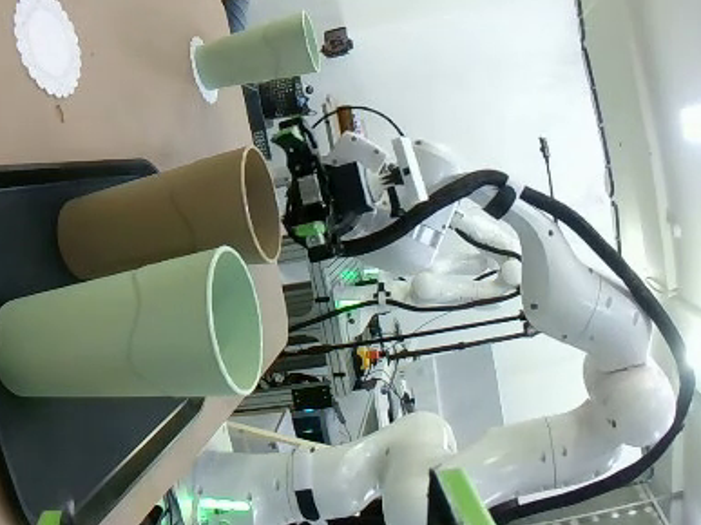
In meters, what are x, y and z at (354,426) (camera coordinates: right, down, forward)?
(0.025, 0.694, 2.735)

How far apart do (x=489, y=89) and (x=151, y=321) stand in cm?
309.4

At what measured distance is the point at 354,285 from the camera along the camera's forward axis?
2.52 metres

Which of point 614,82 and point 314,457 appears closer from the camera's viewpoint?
point 314,457

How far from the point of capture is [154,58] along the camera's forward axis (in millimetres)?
700

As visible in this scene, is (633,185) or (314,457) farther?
(633,185)

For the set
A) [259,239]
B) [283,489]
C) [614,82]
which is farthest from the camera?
[614,82]

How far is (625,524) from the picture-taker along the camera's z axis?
12.873ft

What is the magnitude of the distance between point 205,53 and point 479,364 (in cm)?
215.8

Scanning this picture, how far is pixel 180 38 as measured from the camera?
797 mm

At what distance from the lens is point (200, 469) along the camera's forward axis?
0.95 m

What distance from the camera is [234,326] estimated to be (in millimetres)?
409

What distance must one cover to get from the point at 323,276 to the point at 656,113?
260.0 cm

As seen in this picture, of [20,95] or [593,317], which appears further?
[593,317]

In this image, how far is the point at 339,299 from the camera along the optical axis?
7.833ft

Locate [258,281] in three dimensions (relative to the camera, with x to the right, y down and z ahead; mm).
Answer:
(-136, 28, 968)

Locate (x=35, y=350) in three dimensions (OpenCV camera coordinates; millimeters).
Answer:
(-184, 53, 353)

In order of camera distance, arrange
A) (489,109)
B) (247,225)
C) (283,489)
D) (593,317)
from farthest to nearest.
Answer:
(489,109) > (283,489) > (593,317) > (247,225)

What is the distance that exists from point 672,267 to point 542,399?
4.254 ft

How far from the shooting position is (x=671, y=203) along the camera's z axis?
12.275ft

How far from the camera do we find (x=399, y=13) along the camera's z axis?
10.213 ft

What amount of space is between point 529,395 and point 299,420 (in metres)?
1.39

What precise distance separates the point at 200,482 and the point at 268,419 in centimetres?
134.6
